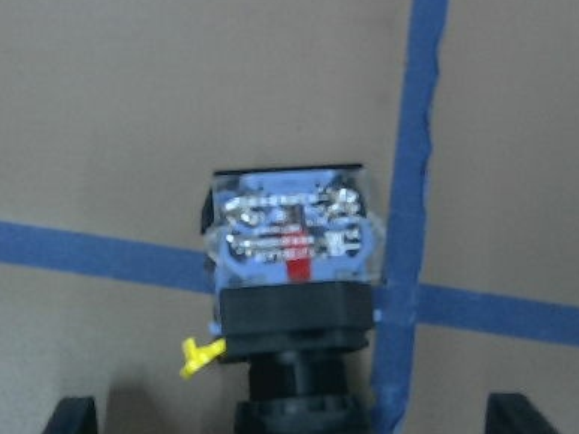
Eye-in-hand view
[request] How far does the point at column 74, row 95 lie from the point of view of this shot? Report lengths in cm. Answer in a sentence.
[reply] The point at column 74, row 95 sits 17.4 centimetres from the camera.
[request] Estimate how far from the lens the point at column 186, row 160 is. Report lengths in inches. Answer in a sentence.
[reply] Looking through the camera, the point at column 186, row 160 is about 6.9 inches away.
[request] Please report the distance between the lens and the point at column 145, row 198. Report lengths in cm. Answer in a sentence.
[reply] Relative to the camera, the point at column 145, row 198 sits at a depth of 17.1 centimetres.
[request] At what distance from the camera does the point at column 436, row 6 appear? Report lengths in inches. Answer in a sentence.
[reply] The point at column 436, row 6 has a depth from the camera of 7.7 inches.
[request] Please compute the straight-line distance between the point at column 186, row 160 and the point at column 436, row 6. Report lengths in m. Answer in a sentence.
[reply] From the point at column 186, row 160 to the point at column 436, row 6 it is 0.080 metres.
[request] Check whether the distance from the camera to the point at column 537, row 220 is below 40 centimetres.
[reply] Yes
